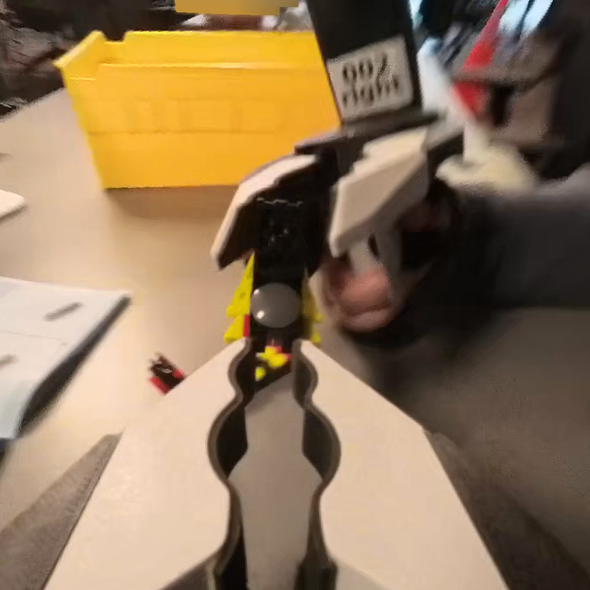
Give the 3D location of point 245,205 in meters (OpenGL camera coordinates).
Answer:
(-0.018, 0.028, -0.176)

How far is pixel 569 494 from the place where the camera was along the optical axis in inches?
7.73

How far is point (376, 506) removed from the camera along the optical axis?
7.4 cm

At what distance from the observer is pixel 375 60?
26.6 centimetres

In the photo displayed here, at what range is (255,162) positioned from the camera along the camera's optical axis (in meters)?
0.493

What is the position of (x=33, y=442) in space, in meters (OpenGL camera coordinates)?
(-0.125, -0.072, -0.211)

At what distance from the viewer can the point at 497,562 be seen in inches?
2.54

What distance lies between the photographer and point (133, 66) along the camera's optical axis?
0.430 metres

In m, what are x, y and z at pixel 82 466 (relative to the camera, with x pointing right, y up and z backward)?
(-0.039, -0.032, -0.081)

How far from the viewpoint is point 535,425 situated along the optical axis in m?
0.233

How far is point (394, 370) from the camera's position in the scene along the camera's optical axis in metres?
0.265

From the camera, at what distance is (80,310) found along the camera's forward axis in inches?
11.84
